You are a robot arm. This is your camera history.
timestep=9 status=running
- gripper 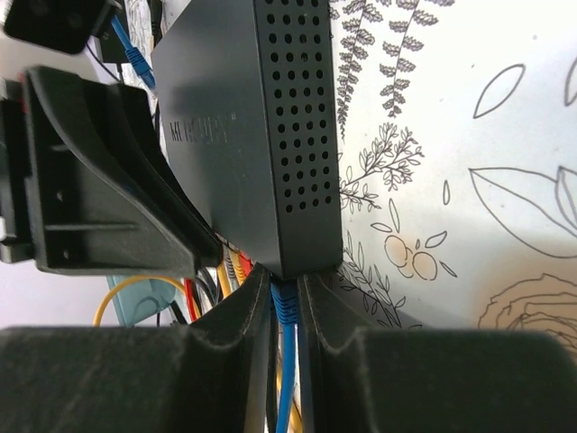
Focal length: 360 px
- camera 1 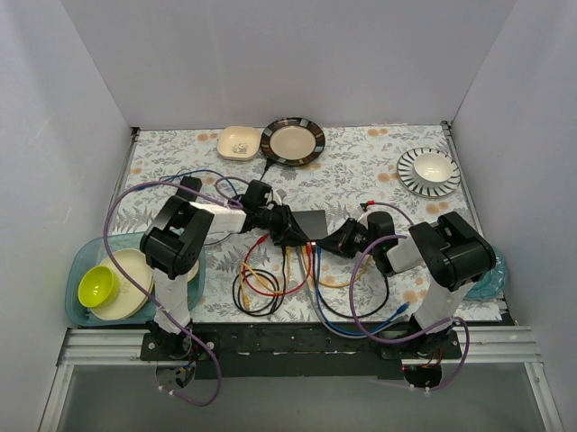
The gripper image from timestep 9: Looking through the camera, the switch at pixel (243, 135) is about 122 mm away.
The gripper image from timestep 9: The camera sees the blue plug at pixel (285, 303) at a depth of 142 mm.
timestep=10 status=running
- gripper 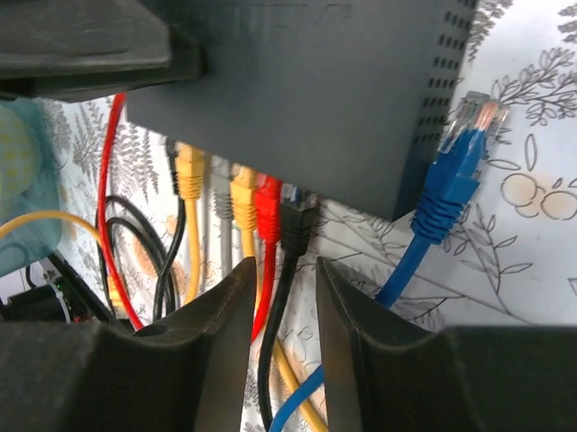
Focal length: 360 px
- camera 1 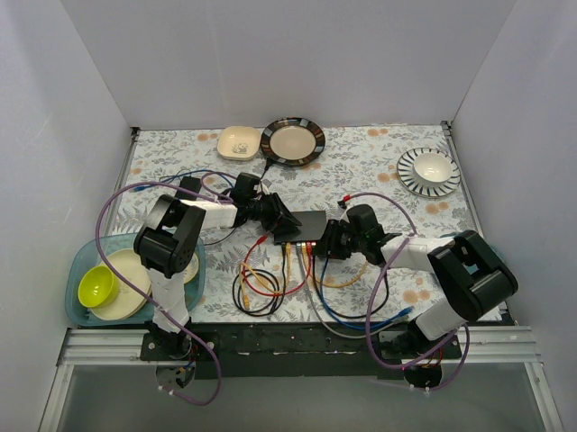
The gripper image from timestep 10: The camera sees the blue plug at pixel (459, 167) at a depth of 97 mm.
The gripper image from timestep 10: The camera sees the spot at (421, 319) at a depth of 131 mm.
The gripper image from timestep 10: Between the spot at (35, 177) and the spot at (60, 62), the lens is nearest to the spot at (60, 62).
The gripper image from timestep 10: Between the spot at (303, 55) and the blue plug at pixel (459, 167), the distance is 56 mm.
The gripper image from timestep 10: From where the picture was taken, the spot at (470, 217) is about 111 mm away.
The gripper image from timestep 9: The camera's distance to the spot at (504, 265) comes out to 75 mm.
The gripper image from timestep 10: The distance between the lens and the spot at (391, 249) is 132 mm.
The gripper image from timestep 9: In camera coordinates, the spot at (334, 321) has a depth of 83 mm.
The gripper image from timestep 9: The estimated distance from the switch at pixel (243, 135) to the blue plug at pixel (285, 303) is 67 mm.
